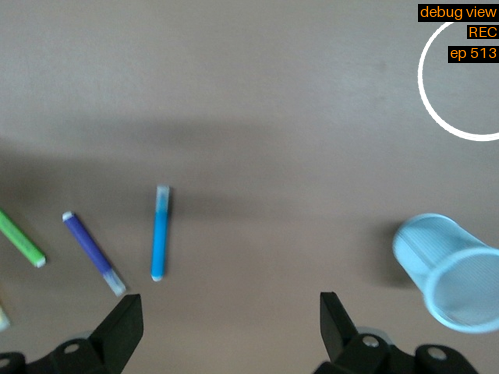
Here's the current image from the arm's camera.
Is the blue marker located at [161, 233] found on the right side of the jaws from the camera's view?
no
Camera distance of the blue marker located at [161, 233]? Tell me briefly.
Close to 15.6 inches.
